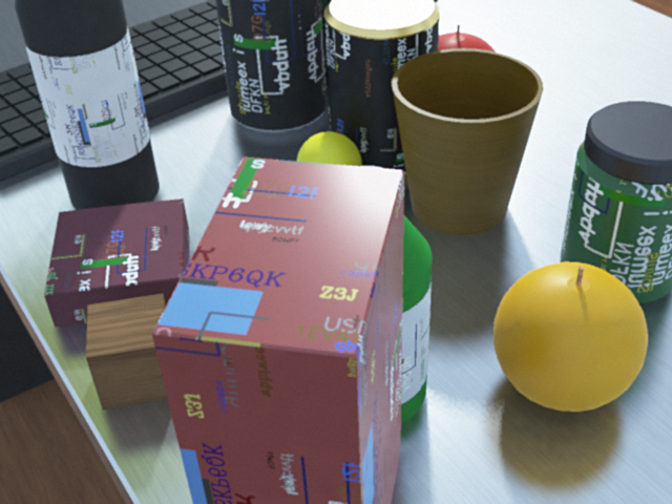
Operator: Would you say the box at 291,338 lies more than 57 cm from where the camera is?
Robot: No.
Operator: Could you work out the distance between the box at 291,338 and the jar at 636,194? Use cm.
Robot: 26
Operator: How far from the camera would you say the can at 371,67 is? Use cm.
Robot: 55
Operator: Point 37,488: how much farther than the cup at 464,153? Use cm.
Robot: 86
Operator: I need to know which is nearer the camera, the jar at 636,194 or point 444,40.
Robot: jar at 636,194
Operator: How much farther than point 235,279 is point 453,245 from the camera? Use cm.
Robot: 27
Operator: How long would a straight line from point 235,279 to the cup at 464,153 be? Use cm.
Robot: 26
